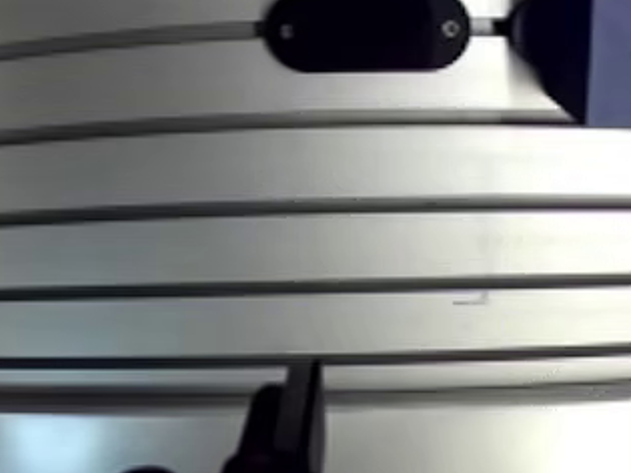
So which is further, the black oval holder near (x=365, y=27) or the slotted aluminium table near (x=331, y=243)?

the slotted aluminium table

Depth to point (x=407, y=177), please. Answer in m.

0.421 meters

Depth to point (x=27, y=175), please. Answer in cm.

42.6 centimeters

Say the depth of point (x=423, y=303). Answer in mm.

451 millimeters

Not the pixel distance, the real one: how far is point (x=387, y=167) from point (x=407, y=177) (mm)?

12 millimeters

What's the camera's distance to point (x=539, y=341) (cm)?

45.9 centimeters

